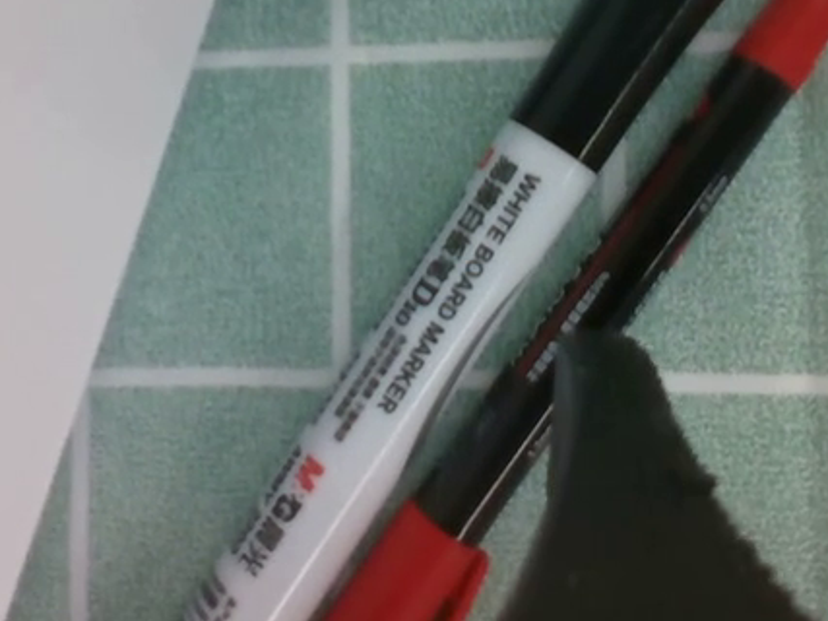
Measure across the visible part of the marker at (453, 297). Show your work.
Real span: about 1.4 cm
Opposite edges: (414, 272), (498, 325)
Apparent span = sqrt((498 - 414)^2 + (325 - 272)^2) = 99 px
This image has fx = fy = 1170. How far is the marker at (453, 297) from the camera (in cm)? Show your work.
Distance from the camera = focal length * real span / apparent span = 1170 * 1.4 / 99 = 16.5 cm
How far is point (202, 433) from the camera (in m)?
0.179
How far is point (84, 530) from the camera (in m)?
0.182
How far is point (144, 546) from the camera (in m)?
0.180
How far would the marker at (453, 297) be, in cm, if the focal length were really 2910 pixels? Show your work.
Distance from the camera = focal length * real span / apparent span = 2910 * 1.4 / 99 = 41.2 cm
